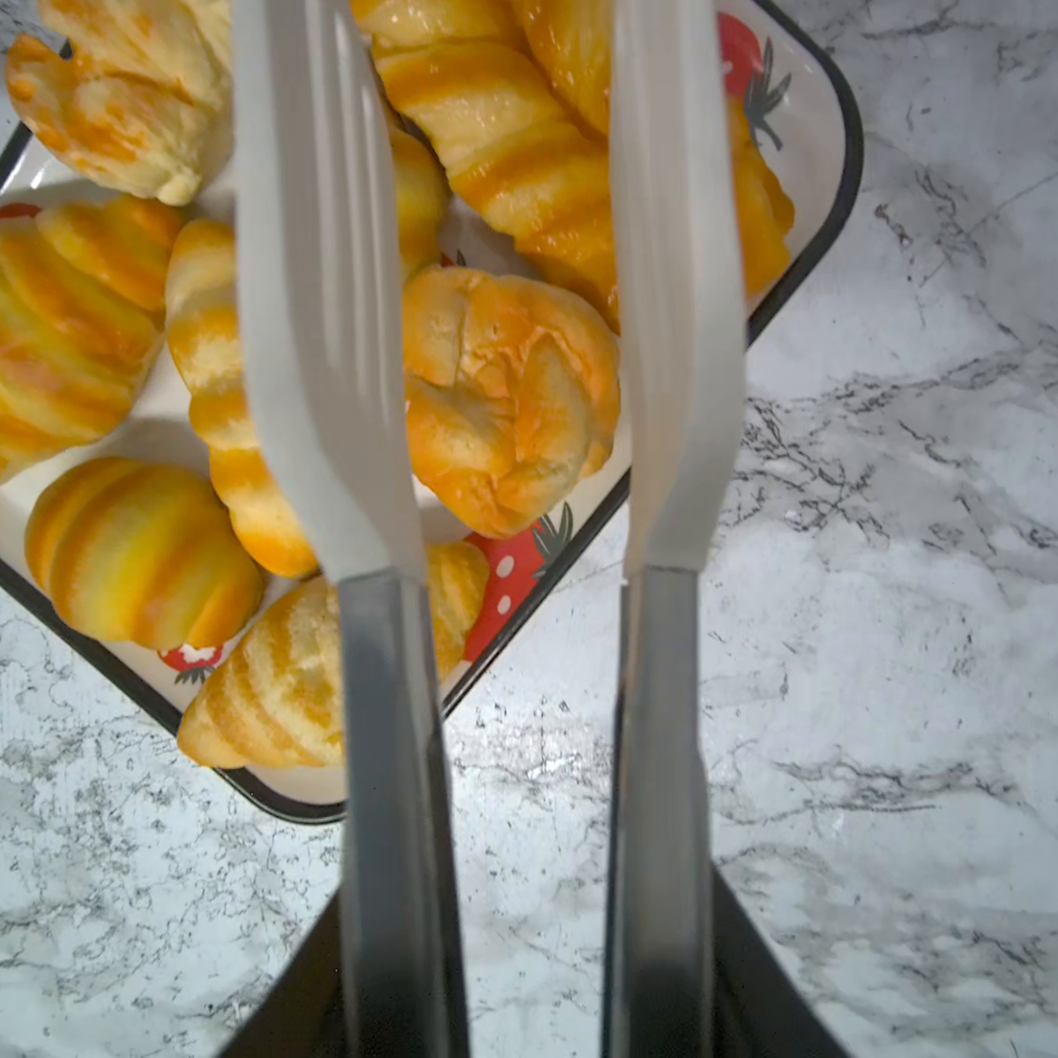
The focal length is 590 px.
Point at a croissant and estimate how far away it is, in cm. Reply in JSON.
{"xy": [38, 302], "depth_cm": 20.7}
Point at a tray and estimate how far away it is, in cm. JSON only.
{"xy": [778, 71], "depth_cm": 21.5}
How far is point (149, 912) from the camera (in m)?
0.287
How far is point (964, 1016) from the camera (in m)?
0.266
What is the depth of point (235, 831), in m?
0.279
